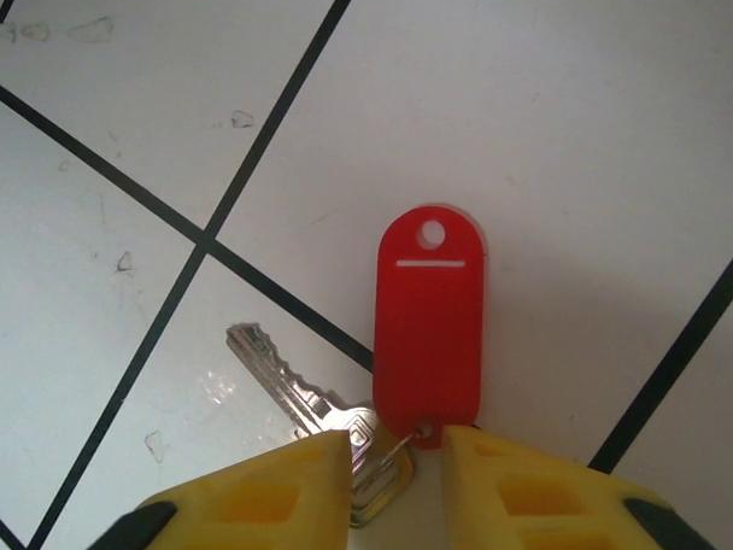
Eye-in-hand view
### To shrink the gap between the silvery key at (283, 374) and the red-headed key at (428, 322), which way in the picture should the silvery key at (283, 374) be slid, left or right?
Right

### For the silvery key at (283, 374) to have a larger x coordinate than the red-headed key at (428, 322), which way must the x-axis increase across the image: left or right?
Left

